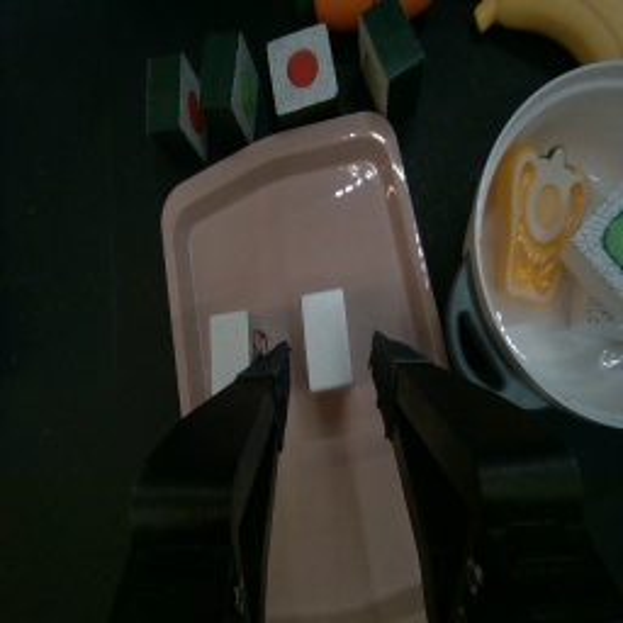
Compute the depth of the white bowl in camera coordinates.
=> Around 162mm
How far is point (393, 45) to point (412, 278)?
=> Around 82mm
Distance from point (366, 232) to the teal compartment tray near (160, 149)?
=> No teal compartment tray in this image
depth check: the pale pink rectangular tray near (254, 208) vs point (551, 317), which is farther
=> The pale pink rectangular tray near (254, 208)
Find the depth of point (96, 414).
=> Around 216mm
